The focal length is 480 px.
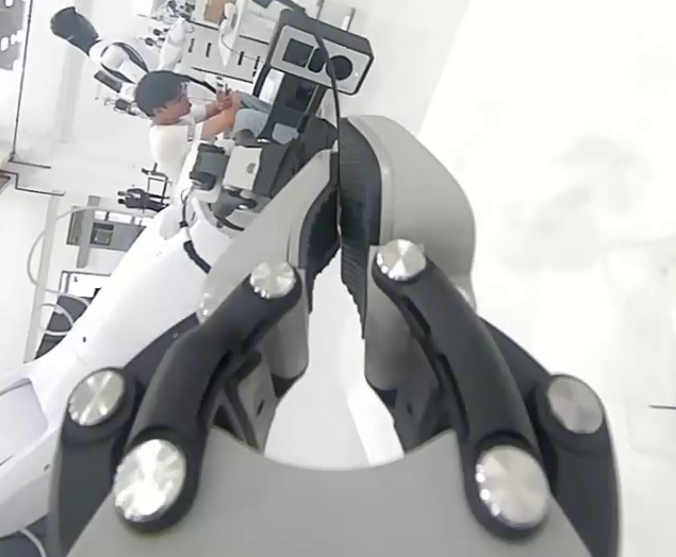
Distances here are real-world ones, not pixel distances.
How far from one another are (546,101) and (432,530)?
35.2 centimetres

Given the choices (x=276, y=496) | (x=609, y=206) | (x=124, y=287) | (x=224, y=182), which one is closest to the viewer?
(x=276, y=496)

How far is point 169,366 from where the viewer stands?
7.6 centimetres

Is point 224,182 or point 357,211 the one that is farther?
point 224,182

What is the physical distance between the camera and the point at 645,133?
10.63 inches

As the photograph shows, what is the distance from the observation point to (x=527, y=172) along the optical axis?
1.158ft

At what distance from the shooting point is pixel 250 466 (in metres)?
0.069

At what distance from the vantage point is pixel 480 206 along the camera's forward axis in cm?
40.1

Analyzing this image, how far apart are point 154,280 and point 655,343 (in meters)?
0.332

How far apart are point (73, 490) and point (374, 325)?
4.8 cm

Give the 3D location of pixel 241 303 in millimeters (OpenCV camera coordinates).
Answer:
(-16, 3, 84)

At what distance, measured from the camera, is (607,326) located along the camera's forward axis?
297mm

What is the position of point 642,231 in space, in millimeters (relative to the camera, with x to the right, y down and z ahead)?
(175, -29, 274)

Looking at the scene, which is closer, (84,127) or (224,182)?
(224,182)

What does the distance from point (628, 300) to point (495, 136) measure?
0.559 ft

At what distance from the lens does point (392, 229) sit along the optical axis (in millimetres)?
85

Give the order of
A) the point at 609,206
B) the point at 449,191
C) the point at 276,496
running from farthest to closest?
the point at 609,206 → the point at 449,191 → the point at 276,496

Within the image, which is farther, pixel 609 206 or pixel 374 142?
pixel 609 206

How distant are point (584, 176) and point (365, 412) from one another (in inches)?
13.46

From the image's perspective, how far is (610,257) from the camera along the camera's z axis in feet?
0.962

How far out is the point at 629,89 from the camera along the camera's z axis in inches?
10.95

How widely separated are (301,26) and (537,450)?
284 mm

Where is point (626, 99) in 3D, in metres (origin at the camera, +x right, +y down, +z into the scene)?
(0.184, -0.113, 0.281)
